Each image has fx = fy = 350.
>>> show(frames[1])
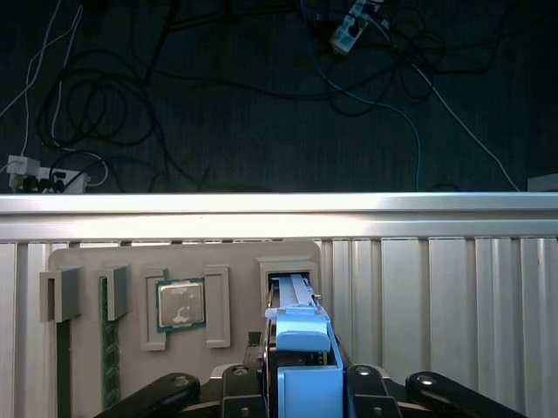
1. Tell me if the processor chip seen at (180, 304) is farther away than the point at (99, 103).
no
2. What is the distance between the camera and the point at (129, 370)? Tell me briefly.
Roughly 0.256 metres.
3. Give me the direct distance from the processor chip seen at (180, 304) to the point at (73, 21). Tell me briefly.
~1.227 metres
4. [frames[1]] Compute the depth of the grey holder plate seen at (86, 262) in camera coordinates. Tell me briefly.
About 0.260 metres.
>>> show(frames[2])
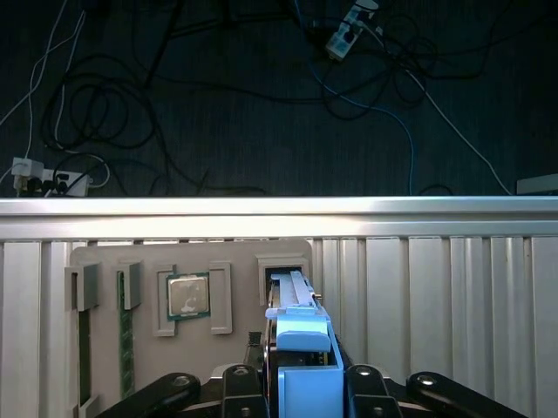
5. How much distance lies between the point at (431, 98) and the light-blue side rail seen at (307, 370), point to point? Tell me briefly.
That's roughly 1.251 metres.
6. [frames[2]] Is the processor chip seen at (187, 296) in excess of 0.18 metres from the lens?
yes
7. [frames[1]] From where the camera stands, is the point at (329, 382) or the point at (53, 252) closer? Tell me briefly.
The point at (329, 382).
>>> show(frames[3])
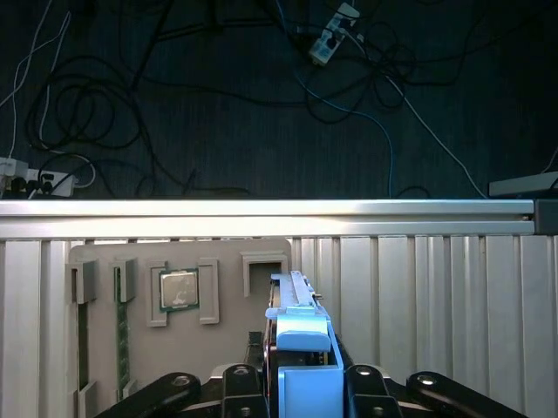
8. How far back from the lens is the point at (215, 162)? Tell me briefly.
The camera is 1.150 metres from the point at (215, 162).
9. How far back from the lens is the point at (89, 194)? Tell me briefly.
The camera is 1.111 metres from the point at (89, 194).
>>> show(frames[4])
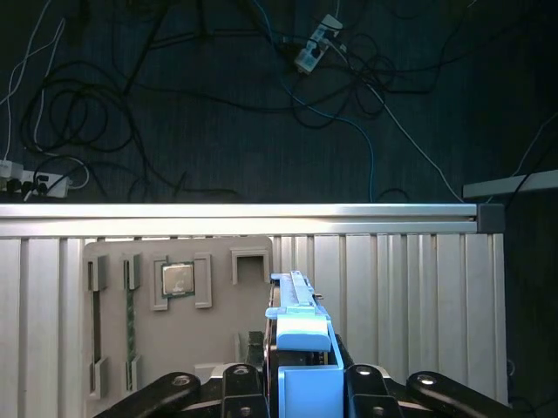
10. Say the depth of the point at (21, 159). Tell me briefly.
1.137 metres, roughly.
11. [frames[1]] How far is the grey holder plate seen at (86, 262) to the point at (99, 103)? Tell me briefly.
approx 1.006 metres
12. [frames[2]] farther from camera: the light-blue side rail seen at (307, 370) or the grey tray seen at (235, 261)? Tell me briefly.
I think the grey tray.
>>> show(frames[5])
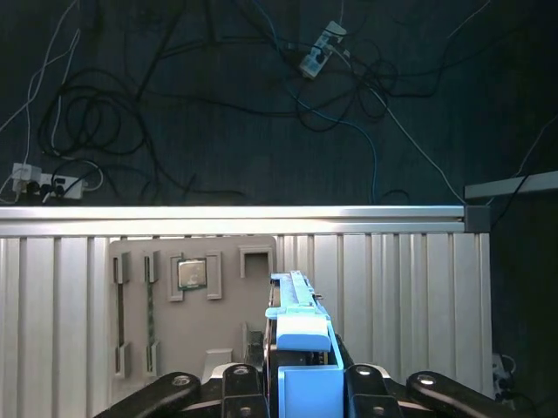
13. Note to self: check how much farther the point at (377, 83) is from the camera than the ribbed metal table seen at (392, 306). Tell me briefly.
That's about 0.863 metres.
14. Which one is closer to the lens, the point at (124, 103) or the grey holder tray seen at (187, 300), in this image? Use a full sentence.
The grey holder tray seen at (187, 300) is the nearer one.
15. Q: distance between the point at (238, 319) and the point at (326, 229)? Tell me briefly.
It comes to 0.161 metres.
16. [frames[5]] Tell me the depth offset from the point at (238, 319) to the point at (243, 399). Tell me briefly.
Just about -0.339 metres.
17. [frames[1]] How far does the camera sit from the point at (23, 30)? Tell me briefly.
I'd estimate 1.087 metres.
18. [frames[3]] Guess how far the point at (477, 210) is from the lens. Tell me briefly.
It's about 0.360 metres away.
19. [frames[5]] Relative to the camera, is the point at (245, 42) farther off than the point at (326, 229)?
yes
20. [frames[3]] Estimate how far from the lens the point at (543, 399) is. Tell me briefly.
The camera is 0.362 metres from the point at (543, 399).
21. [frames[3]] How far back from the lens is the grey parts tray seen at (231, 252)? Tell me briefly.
Roughly 0.328 metres from the viewpoint.
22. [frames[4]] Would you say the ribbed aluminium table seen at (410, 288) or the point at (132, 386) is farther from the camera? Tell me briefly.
I think the ribbed aluminium table seen at (410, 288).
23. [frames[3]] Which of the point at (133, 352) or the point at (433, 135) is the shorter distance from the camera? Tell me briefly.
The point at (133, 352).
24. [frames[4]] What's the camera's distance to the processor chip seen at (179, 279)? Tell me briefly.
Maybe 0.376 metres.
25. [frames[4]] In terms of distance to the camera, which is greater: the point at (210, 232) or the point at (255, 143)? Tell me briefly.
Probably the point at (255, 143).
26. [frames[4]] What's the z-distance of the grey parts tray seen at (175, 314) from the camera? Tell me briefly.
It's 0.380 metres away.
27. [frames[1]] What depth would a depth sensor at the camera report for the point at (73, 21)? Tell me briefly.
That's 1.090 metres.
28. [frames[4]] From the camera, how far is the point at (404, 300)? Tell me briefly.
0.424 metres or so.
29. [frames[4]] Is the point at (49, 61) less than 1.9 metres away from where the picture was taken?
yes
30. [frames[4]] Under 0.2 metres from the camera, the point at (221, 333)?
no
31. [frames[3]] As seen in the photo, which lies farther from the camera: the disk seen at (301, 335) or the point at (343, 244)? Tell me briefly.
The farther one is the point at (343, 244).
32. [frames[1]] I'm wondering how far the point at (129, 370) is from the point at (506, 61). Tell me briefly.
About 1.384 metres apart.
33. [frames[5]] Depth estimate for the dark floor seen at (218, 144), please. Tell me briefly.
Somewhere near 1.260 metres.
